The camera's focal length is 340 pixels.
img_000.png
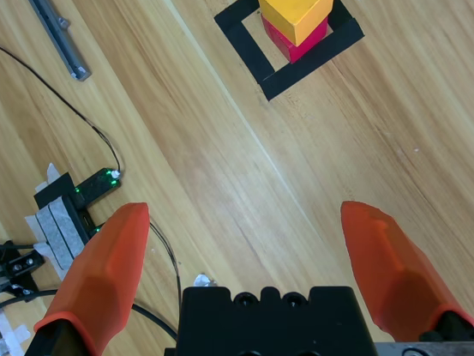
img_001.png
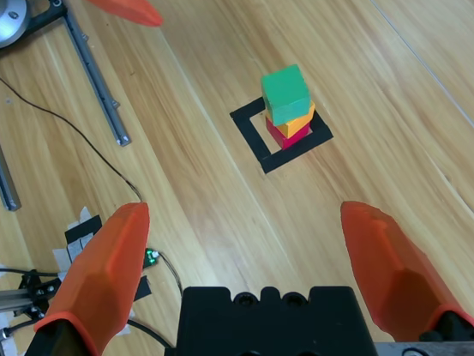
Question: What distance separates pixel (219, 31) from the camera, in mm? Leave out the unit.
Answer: 512

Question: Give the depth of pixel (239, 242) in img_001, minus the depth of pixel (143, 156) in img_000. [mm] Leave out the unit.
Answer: 71

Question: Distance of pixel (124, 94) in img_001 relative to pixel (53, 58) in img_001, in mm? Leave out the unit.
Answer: 147

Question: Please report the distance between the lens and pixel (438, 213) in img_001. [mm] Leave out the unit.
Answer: 405

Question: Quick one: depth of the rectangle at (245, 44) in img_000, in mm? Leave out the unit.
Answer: 333

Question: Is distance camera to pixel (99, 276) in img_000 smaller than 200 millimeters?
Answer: Yes

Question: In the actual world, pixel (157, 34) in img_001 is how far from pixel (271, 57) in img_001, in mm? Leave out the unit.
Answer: 183

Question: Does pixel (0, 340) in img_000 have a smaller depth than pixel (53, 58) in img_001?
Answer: Yes

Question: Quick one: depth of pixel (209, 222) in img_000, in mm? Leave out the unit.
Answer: 340

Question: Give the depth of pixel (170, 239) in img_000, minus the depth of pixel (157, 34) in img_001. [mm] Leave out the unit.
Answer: -177

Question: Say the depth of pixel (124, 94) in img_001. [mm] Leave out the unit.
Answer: 506

